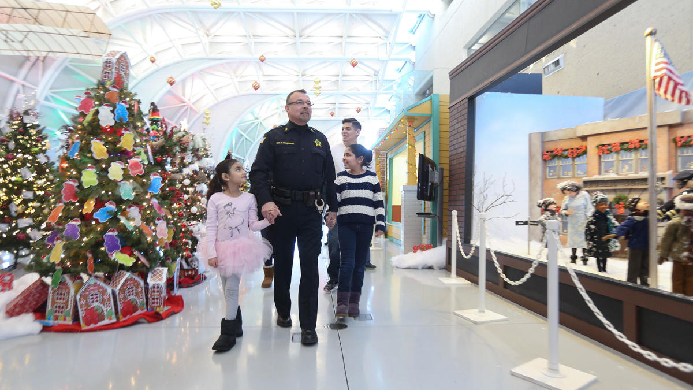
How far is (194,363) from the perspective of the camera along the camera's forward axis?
2473 millimetres

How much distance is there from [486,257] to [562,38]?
2711mm

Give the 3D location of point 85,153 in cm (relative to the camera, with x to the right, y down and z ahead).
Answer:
(-249, -39, 351)

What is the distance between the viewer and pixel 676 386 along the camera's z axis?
219 centimetres

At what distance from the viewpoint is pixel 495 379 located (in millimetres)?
2283

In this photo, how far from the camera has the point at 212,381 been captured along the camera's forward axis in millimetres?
2203

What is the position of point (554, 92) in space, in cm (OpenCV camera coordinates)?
(312, -155, 554)

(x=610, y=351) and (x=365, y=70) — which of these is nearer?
(x=610, y=351)

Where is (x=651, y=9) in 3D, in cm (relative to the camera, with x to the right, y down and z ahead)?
(282, -171, 340)

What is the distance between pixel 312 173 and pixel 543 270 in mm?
2502

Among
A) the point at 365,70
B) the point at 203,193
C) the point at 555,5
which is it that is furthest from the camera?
the point at 365,70

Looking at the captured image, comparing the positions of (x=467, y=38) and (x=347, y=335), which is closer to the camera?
(x=347, y=335)

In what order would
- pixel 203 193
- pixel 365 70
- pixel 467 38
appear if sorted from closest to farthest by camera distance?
pixel 203 193 → pixel 467 38 → pixel 365 70

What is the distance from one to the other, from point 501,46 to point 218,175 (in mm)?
3861

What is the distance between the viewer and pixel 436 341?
291 centimetres

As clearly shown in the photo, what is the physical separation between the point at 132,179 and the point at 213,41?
15.3 m

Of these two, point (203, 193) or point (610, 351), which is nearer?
point (610, 351)

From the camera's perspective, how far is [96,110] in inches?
140

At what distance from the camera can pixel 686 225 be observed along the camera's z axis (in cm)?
252

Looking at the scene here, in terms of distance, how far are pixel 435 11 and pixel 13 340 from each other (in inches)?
499

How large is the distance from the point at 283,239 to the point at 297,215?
0.22m

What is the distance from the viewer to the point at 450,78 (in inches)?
249

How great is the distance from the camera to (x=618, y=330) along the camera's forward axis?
9.08 feet
